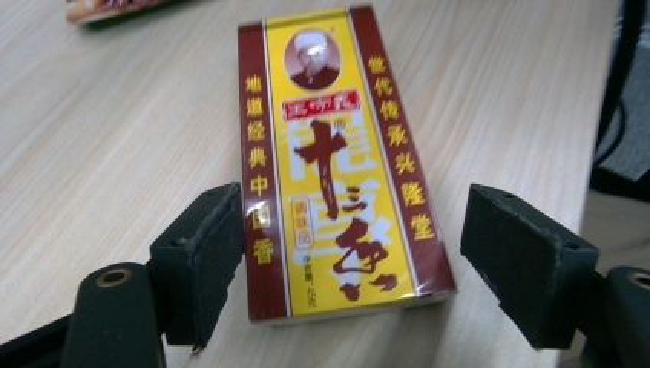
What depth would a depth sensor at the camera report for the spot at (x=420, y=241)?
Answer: 97 mm.
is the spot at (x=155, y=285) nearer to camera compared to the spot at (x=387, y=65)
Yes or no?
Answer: Yes.
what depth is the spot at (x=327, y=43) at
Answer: 132 mm.
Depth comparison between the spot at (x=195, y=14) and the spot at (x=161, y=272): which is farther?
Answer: The spot at (x=195, y=14).
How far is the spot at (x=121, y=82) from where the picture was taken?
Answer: 164 mm.
